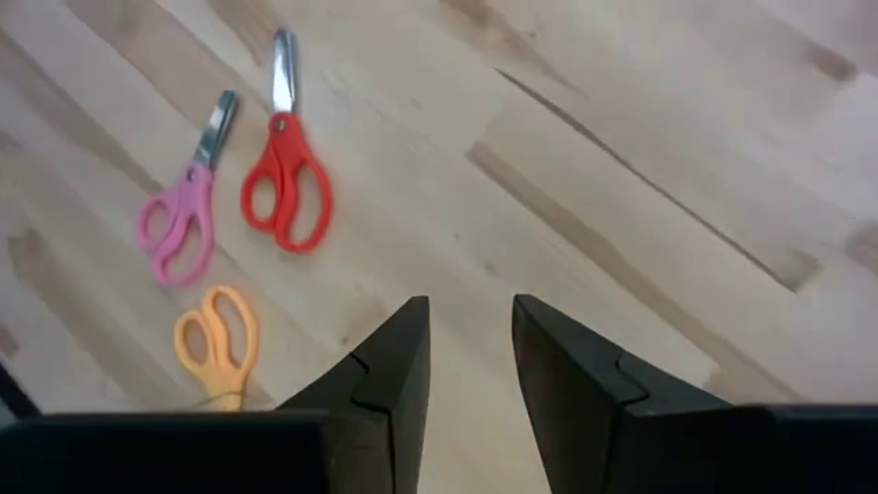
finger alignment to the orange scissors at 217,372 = left: 14.2 centimetres / down: 10.9 centimetres
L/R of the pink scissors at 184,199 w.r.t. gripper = left
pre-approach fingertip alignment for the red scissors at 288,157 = left: 9.3 centimetres / up: 1.4 centimetres
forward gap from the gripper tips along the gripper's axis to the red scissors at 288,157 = 15.3 centimetres
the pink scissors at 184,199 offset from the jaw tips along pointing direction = 16.4 centimetres
